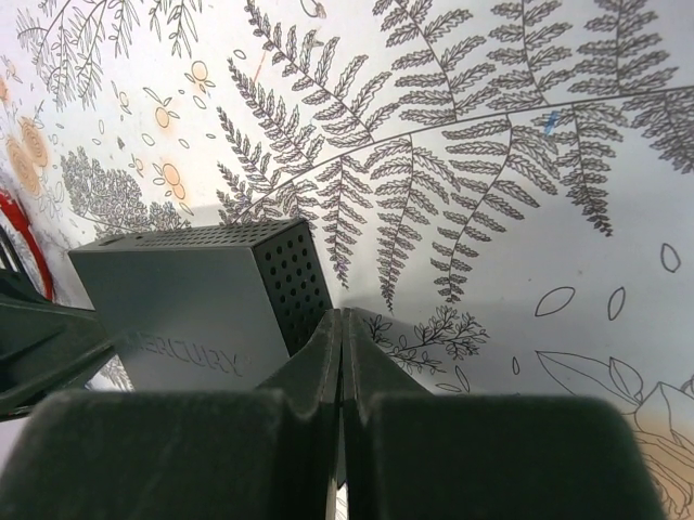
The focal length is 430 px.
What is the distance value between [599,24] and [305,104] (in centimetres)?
7.6

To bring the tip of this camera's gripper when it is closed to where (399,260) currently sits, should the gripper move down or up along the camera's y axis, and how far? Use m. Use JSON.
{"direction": "up", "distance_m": 0.020}

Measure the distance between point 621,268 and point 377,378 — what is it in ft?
0.20

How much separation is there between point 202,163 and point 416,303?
0.10m

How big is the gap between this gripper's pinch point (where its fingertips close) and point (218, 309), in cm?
4.6

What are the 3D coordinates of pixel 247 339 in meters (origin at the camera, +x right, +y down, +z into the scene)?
(-0.035, 0.027, 0.152)

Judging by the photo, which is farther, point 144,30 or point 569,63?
point 144,30

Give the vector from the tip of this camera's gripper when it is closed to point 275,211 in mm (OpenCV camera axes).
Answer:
(-24, -38, 4)

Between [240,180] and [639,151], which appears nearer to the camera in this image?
[639,151]

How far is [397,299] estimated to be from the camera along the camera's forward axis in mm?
136

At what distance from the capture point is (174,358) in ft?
0.65

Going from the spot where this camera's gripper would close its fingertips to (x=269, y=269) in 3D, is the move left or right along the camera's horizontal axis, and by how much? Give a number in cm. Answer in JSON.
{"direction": "left", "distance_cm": 2.3}

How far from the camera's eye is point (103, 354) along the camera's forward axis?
261 mm

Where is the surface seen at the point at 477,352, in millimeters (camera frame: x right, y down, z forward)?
(39, 26, 126)

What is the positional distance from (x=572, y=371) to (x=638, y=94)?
6.8 centimetres

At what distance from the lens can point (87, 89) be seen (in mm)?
195

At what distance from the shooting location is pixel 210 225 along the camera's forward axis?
0.18 meters

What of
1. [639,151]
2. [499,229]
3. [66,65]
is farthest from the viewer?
[66,65]

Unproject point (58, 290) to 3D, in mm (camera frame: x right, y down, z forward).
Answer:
(-243, 22, 355)

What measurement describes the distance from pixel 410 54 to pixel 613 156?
5.1 centimetres

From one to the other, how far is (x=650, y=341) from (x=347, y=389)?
0.234 feet

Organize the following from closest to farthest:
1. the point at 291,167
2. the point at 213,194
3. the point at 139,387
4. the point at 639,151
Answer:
1. the point at 639,151
2. the point at 291,167
3. the point at 213,194
4. the point at 139,387

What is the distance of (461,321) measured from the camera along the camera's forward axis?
0.12m

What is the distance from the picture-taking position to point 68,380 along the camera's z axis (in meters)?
0.26

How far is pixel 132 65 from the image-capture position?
0.17 metres

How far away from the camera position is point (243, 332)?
0.15 meters

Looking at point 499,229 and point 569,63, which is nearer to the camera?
point 569,63
